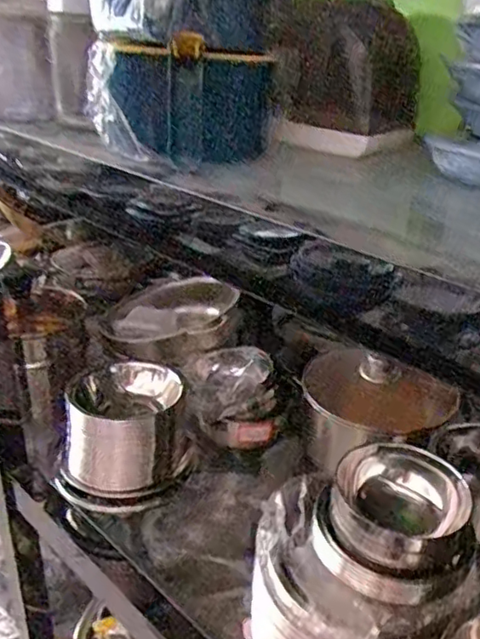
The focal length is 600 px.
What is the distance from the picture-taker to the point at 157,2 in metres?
0.361

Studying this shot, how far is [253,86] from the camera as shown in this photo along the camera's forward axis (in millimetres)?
441

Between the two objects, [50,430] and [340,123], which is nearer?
[340,123]

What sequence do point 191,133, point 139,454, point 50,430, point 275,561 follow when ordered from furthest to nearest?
1. point 50,430
2. point 139,454
3. point 275,561
4. point 191,133

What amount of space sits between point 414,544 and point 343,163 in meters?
0.329

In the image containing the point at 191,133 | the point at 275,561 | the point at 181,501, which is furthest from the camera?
the point at 181,501

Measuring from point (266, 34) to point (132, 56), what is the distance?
10.0cm

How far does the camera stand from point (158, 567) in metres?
1.048

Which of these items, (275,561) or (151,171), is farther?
(275,561)

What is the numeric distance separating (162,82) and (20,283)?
602 mm

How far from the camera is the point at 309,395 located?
0.809 metres

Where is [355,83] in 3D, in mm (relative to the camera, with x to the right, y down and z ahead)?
(97, -196, 499)

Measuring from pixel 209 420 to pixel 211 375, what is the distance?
83 mm

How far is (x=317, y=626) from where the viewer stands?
458 mm

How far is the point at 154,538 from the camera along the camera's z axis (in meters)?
1.021

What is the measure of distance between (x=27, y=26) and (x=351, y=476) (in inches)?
18.63

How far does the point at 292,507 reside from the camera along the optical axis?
555 mm

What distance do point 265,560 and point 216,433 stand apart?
0.333m

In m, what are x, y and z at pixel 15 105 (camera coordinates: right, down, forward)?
(-0.201, -0.193, 0.565)

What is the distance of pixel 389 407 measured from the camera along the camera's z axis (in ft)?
2.607

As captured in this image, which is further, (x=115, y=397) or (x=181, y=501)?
(x=181, y=501)

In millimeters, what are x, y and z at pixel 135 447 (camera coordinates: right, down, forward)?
(-123, 153, 717)

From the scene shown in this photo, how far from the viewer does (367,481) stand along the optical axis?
51.6 cm
